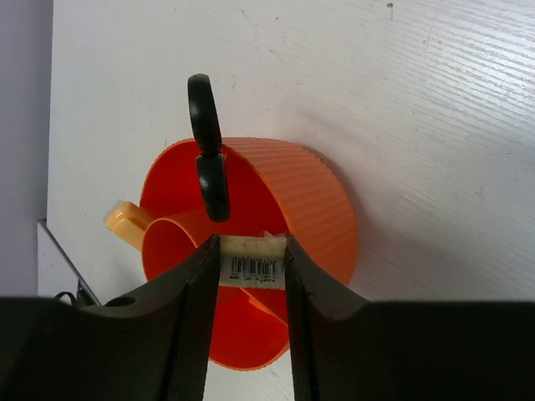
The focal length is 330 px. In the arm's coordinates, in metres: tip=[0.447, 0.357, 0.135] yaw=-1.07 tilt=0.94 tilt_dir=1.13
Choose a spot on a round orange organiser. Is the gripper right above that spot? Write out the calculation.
Round orange organiser: at (285, 192)
Spot straight below the gripper: (253, 241)
Offset right in the image ≈ -0.003 m
Offset up in the image ≈ 0.020 m
Image right, in the arm's axes = (cos(yaw), sin(yaw)) = (cos(-1.07), sin(-1.07)) = (0.480, -0.877)
Image up, in the arm's axes = (-sin(yaw), cos(yaw)) = (0.877, 0.480)
Move = offset right · image right + offset up · image up = -0.003 · (0.480, -0.877) + 0.020 · (0.877, 0.480) = (0.016, 0.012) m
New position = tip + move = (0.447, 0.357) + (0.016, 0.012) = (0.463, 0.369) m
Length of the move = √(0.016² + 0.012²) = 0.02000 m
Lined up (within 0.02 m)? 0.02000 ≥ 0.02, so no
